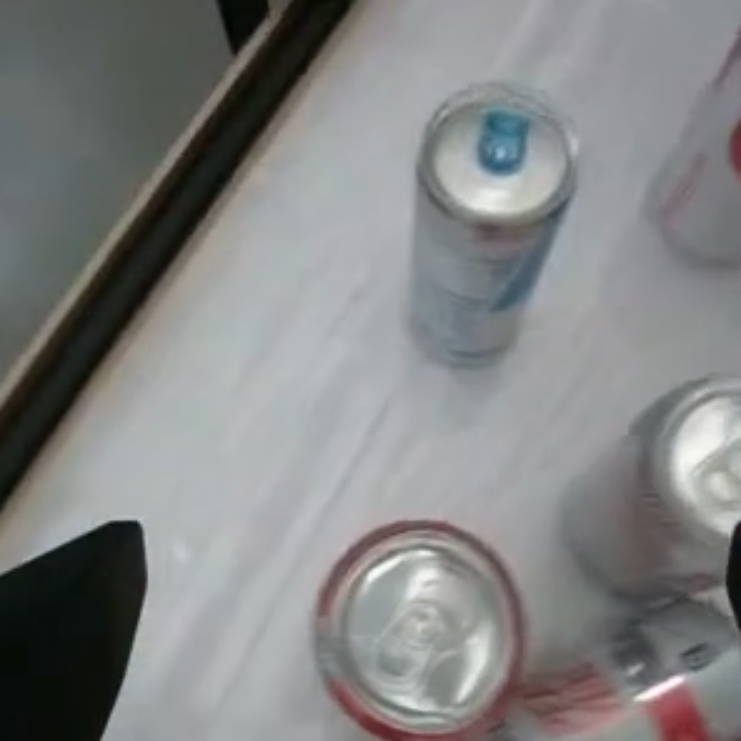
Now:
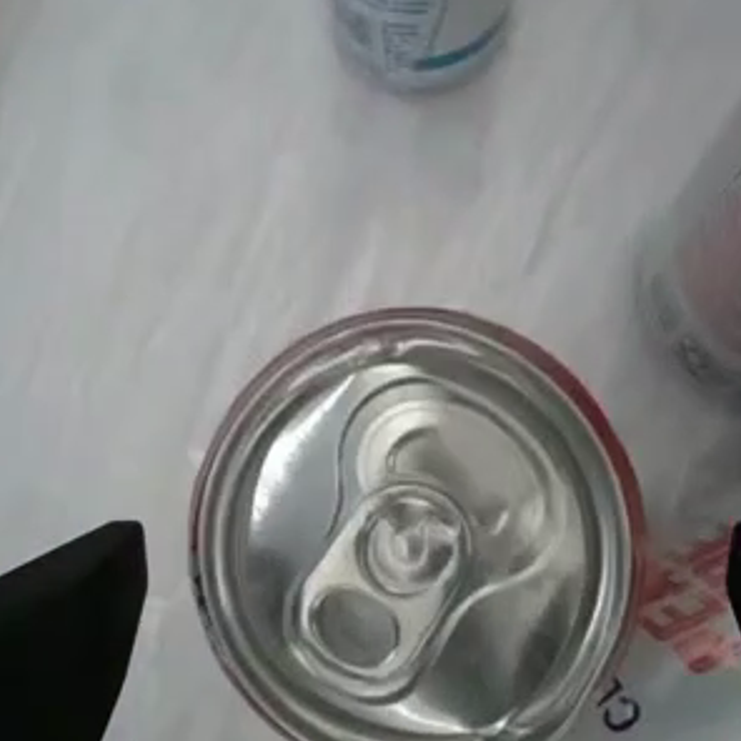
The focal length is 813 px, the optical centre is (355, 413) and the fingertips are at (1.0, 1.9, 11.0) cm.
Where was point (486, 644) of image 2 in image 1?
[447, 678]
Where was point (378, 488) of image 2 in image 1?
[413, 601]
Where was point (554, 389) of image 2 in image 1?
[494, 575]
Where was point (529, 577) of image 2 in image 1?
[472, 652]
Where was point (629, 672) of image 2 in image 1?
[515, 730]
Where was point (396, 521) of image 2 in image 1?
[419, 617]
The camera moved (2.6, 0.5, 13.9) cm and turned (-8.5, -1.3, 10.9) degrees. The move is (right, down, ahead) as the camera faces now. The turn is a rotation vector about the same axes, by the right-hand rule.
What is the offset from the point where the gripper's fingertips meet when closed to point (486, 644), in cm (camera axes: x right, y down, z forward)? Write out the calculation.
Match in image 1: (447, 678)
Lens distortion: small
With the camera's turn undone = (447, 678) rotated by (8.5, 1.3, -10.9) degrees = (498, 528)
Shift in y = 528 - 644 = -116 px
Pixels from centre = 528 - 413 = 115 px
Depth = (focal length * move down - pixels from centre * move ahead) / shift = (813 * 0.5 - 115 * 13.9) / (-116) = (406.5 - 1598.5) / (-116) = -1192 / (-116) = 10.3 cm
Right of the camera = (x - centre x) * depth / focal length = (486 - 355) * 10.3 / 813 = 1.7 cm
Down from the camera = (y - centre y) * depth / focal length = (644 - 413) * 10.3 / 813 = 2.9 cm
Offset = (right, down, depth) - fingertips = (1.7, 2.9, 10.3) - (1.0, 1.9, 11.0) = (0.7, 1.0, -0.7) cm
Between the fingers? yes
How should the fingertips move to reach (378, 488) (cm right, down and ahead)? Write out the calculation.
Match in image 1: (413, 601)
Lens distortion: small
With the camera's turn undone = (413, 601) rotated by (8.5, 1.3, -10.9) degrees = (453, 463)
Shift in x = 453 - 378 = 75 px
Pixels from centre = 453 - 355 = 98 px
Depth = (focal length * move right - pixels from centre * move ahead) / shift = (813 * 2.6 - 98 * 13.9) / 75 = (2113.8 - 1362.2) / 75 = 751.6 / 75 = 10.0 cm
Right of the camera = (x - centre x) * depth / focal length = (378 - 355) * 10.0 / 813 = 0.3 cm
Down from the camera = (y - centre y) * depth / focal length = (488 - 413) * 10.0 / 813 = 0.9 cm
Offset = (right, down, depth) - fingertips = (0.3, 0.9, 10.0) - (1.0, 1.9, 11.0) = (-0.7, -1.0, -1.0) cm
Between the fingers? maybe
